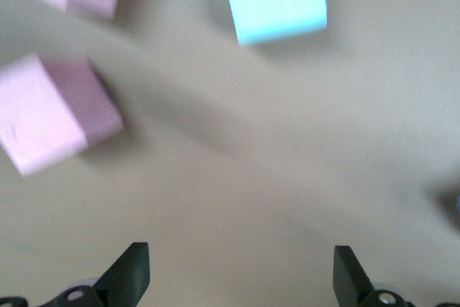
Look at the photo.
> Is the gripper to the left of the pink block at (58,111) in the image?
no
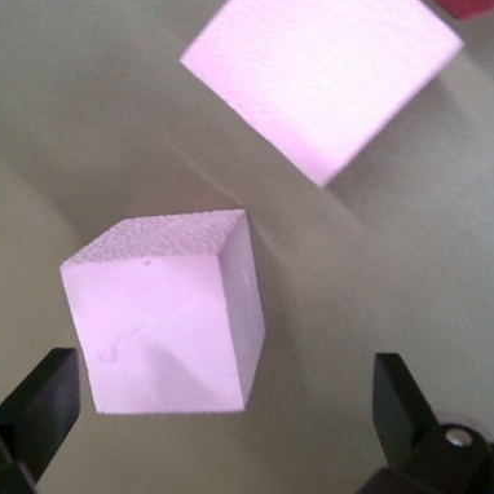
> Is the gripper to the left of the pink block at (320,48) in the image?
yes
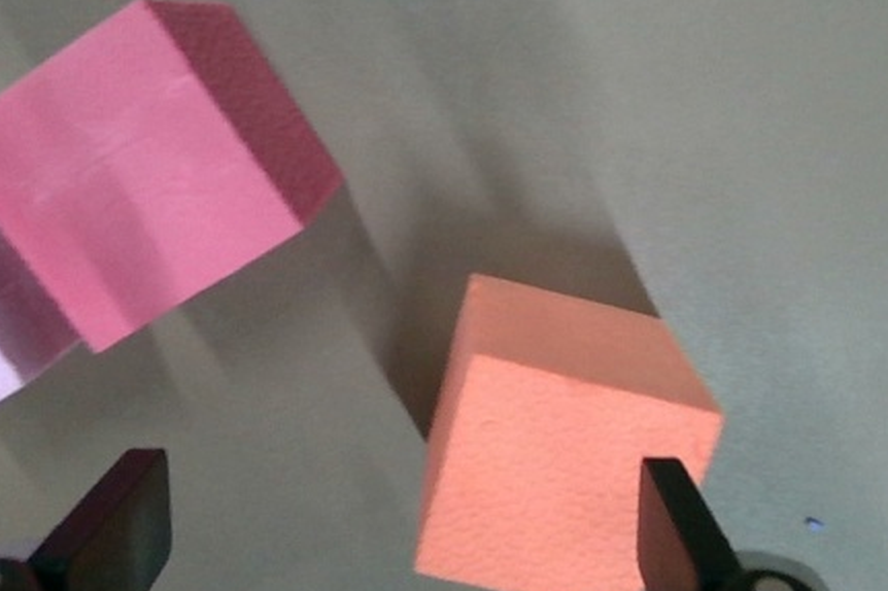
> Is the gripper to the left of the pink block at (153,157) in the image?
no
